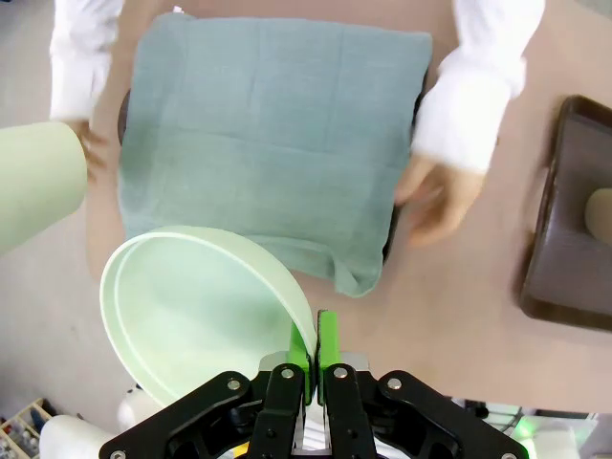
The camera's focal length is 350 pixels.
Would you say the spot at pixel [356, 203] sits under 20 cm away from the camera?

No

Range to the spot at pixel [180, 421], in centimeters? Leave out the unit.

8.4

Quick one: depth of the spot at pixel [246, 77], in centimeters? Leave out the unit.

41.5

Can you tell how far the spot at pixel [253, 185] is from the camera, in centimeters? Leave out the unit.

44.1

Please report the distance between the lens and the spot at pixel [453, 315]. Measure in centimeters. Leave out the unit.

42.1

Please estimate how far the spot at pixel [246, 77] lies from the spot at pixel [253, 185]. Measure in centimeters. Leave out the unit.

14.2

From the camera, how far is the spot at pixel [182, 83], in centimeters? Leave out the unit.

43.7

